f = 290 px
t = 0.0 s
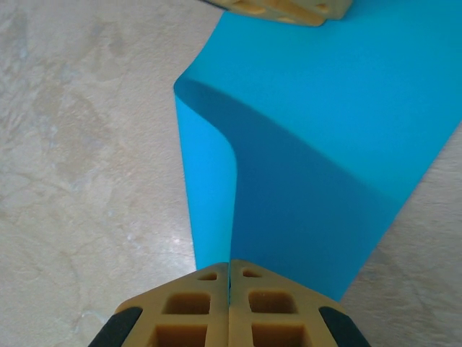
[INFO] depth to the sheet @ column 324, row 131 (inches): 3.4
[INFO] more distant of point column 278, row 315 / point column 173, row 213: point column 173, row 213
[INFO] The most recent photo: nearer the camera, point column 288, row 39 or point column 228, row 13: point column 288, row 39
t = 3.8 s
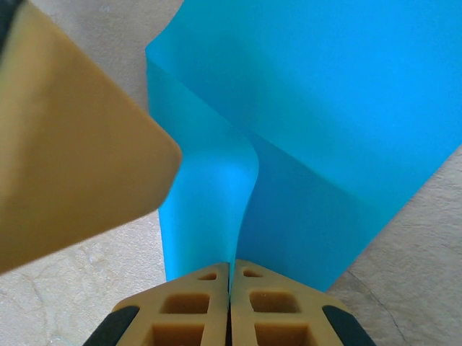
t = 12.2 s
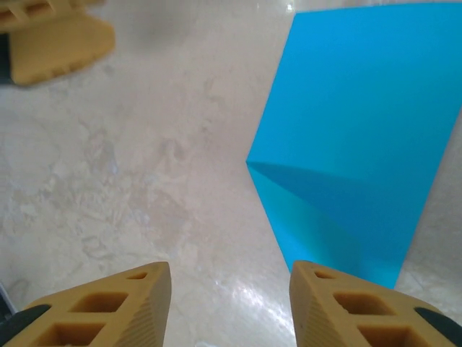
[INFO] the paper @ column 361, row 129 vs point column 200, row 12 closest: paper @ column 361, row 129
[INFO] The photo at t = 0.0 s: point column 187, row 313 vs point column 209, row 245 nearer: point column 187, row 313
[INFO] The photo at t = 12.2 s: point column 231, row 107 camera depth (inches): 7.8
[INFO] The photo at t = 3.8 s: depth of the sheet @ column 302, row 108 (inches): 3.4
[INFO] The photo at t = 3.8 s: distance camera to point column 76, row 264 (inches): 4.9
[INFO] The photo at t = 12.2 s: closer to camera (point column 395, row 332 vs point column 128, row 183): point column 395, row 332
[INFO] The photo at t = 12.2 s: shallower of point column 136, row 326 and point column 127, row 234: point column 136, row 326
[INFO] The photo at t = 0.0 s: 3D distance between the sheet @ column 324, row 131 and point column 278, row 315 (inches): 2.1
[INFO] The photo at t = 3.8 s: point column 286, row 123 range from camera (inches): 3.5
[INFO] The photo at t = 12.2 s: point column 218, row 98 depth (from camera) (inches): 8.1
